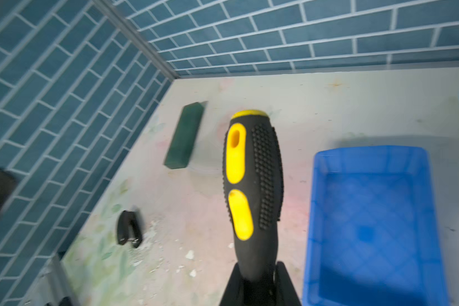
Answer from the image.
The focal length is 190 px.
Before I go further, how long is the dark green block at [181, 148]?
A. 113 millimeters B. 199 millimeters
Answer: B.
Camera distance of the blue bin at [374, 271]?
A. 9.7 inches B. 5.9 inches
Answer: A.
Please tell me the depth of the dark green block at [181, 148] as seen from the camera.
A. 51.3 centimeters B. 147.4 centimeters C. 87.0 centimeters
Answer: A.
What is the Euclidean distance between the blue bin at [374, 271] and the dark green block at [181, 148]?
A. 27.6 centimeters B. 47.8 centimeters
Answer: B.
